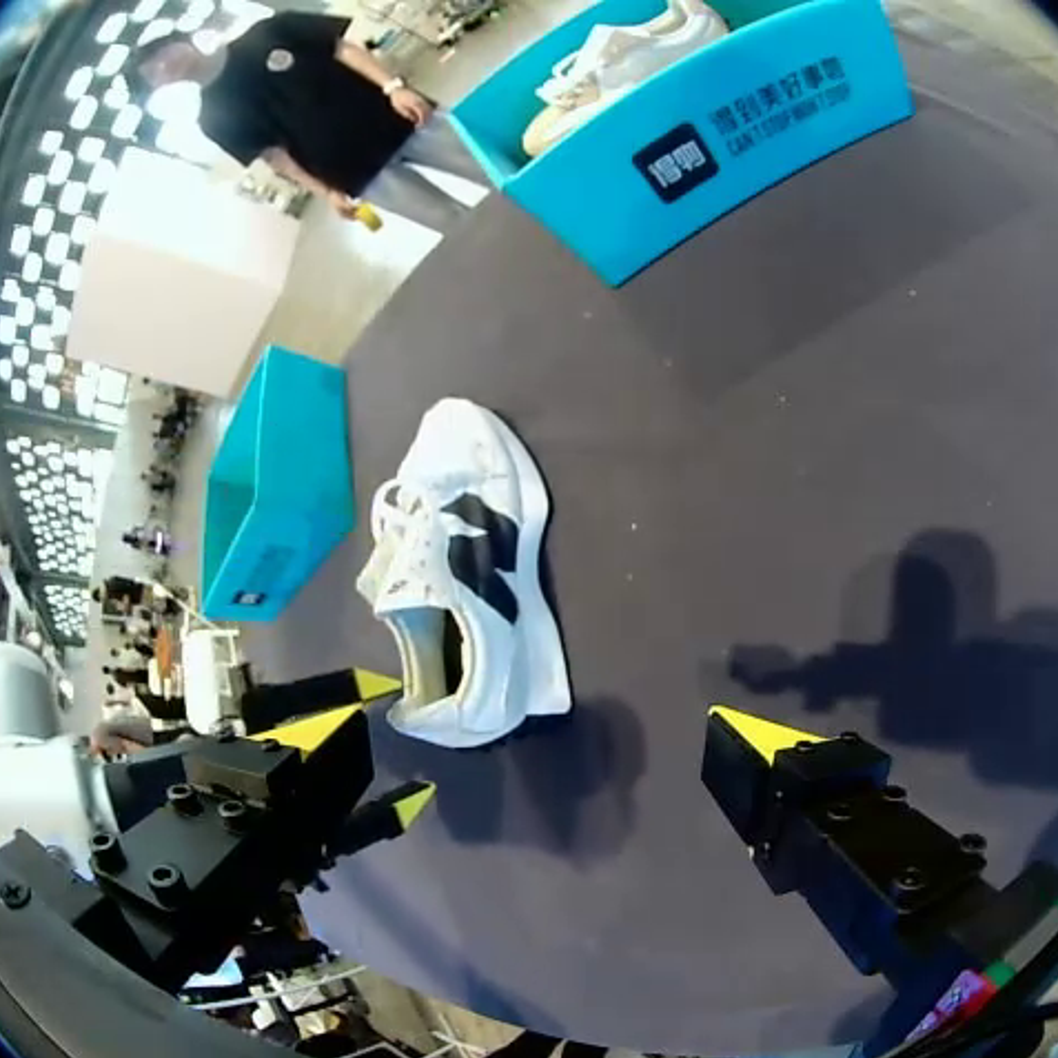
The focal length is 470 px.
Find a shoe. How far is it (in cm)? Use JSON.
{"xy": [451, 582], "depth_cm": 29.5}
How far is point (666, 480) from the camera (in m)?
0.305
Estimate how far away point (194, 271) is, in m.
3.444
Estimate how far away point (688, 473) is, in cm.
29.5
